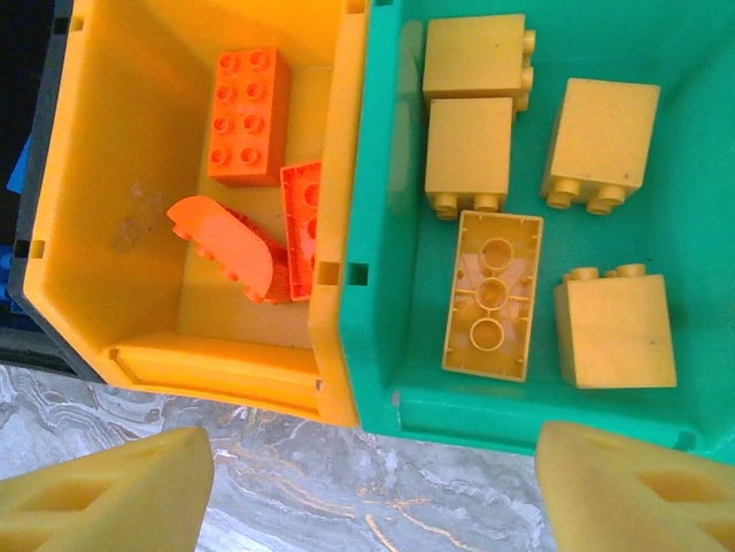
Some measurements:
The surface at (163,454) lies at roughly eight centimetres from the camera.
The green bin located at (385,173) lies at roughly fourteen centimetres from the camera.
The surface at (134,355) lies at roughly nineteen centimetres from the camera.
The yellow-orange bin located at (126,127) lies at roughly nineteen centimetres from the camera.
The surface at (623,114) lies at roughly sixteen centimetres from the camera.
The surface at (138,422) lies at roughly twenty-four centimetres from the camera.
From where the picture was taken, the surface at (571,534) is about eight centimetres away.
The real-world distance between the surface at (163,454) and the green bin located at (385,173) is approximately nine centimetres.
